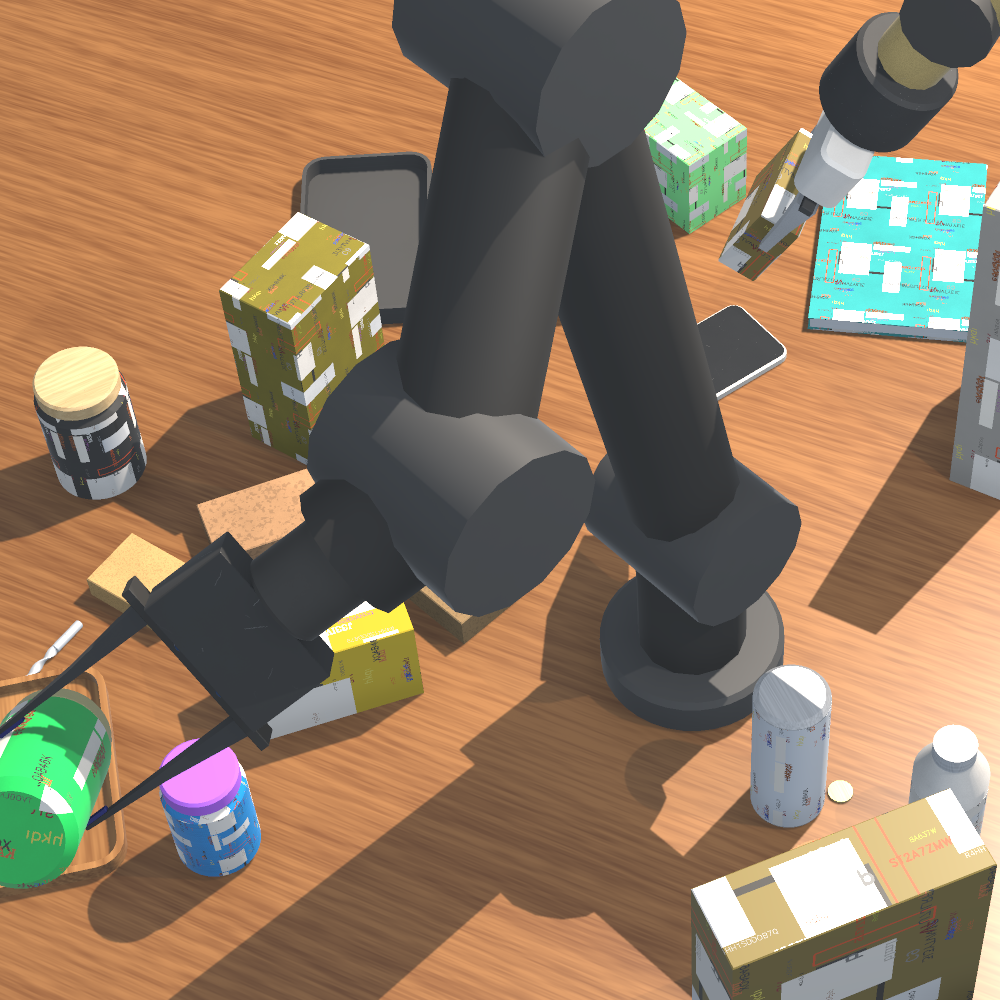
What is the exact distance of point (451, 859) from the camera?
1720mm

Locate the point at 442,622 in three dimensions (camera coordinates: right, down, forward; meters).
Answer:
(-0.044, 0.093, 1.842)

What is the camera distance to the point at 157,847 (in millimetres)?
1743

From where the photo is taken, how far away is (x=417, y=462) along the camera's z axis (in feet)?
4.018

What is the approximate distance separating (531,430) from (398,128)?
1019mm

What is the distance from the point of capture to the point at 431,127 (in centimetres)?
219.9

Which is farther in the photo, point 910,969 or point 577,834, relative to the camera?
point 577,834

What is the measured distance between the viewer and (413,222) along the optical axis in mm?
2120

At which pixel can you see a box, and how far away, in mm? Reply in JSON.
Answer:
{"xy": [766, 211], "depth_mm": 1630}

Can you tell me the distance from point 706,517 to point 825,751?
18.8 centimetres

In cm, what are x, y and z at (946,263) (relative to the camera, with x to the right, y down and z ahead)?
(37.5, -19.9, 203.2)

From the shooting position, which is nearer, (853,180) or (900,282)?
(853,180)

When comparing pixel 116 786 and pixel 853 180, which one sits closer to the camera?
pixel 853 180

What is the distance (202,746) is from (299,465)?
0.658 m

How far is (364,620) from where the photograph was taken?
175.4 centimetres

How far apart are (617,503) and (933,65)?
37.0 cm

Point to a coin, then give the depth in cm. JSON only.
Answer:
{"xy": [840, 791], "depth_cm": 173.1}

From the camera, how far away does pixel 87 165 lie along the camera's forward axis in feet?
7.211

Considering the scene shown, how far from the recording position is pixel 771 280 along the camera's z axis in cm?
205.2
